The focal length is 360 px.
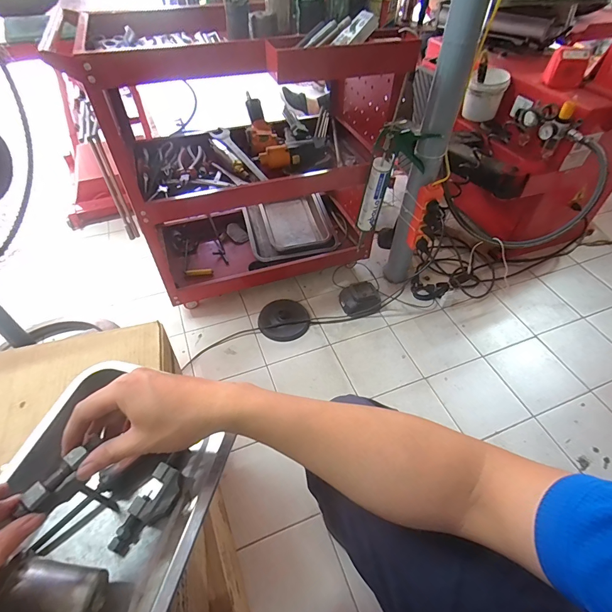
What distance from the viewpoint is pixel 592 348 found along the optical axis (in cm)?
103.0

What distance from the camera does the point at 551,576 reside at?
237 mm

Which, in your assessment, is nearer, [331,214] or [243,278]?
[243,278]

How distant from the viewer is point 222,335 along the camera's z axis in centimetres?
108.3

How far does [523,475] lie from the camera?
0.901ft

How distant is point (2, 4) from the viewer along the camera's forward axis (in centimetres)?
105.1

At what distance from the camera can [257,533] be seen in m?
0.743

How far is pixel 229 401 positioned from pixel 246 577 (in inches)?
23.35

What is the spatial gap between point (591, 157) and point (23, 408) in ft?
4.492

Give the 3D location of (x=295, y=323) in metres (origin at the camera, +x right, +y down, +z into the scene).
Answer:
(-0.032, 0.054, 1.098)

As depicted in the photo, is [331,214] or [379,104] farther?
[331,214]

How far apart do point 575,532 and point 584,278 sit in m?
1.294

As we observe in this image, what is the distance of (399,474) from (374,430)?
0.039 metres

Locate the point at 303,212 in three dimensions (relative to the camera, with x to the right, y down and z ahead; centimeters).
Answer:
(-1.0, -33.4, 128.2)

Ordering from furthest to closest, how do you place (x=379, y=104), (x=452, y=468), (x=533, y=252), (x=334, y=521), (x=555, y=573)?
(x=533, y=252) > (x=379, y=104) > (x=334, y=521) > (x=452, y=468) > (x=555, y=573)

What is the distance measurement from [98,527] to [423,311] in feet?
3.267

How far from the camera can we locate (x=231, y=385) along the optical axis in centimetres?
32.7

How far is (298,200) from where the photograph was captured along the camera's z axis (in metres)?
1.304

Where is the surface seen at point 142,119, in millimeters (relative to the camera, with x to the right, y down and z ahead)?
(-733, -837, 1615)

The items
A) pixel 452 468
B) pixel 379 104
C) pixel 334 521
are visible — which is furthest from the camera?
pixel 379 104

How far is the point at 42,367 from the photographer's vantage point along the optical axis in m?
0.489

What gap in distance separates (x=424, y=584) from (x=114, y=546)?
294 mm

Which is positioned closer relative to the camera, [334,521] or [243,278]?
[334,521]
